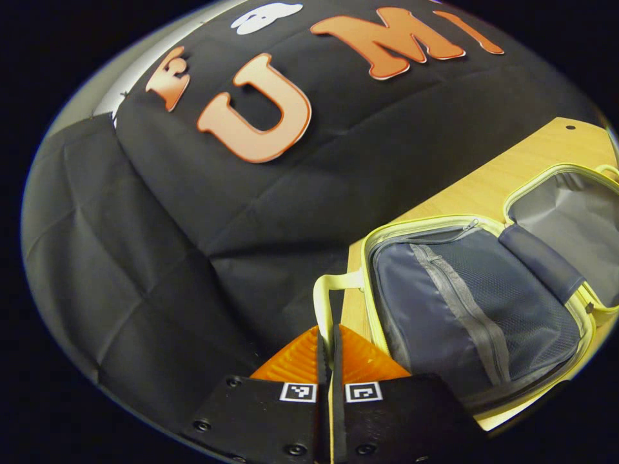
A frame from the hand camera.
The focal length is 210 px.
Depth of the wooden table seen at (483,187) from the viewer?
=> Approximately 41.3 centimetres
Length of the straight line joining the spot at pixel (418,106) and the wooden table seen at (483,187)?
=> Approximately 31.9 centimetres
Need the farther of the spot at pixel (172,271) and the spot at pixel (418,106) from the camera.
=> The spot at pixel (172,271)
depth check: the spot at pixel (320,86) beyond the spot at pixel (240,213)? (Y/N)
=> N
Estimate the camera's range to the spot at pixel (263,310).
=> Approximately 69.7 centimetres
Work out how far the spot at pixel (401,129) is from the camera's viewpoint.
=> Approximately 45.9 centimetres
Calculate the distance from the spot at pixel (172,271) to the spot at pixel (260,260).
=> Approximately 32.0 centimetres
